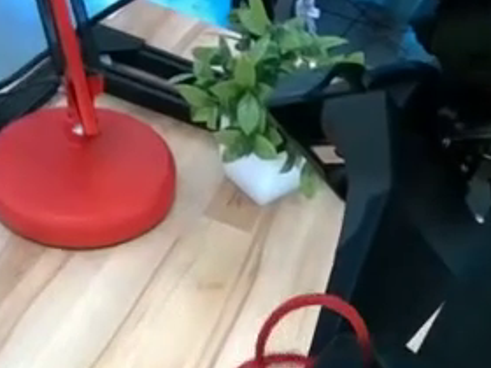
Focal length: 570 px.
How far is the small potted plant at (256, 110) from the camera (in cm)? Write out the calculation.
Actual size ≈ 11.8 cm
Edges: (224, 168), (304, 26)
Size in the image = sqrt((304 - 224)^2 + (168 - 26)^2) = 163 px
Depth = focal length * actual size / size in the image = 570 * 11.8 / 163 = 41.3 cm
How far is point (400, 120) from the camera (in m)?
0.147
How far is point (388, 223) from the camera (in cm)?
14.1
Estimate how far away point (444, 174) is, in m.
0.158
